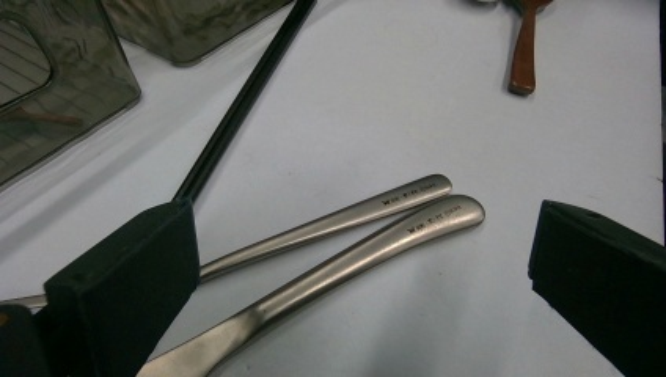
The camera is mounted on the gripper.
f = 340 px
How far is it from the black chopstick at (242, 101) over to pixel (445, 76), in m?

About 0.131 m apart.

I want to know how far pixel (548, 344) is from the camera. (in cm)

The camera is 12.6 cm from pixel (548, 344).

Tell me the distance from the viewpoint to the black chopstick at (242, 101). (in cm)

Roughly 19.1 cm from the viewpoint.

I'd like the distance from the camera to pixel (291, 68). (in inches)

It's about 8.5 in away.

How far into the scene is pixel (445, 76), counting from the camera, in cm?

Pixel (445, 76) sits about 22.4 cm away.

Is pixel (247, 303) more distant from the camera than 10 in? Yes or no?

no

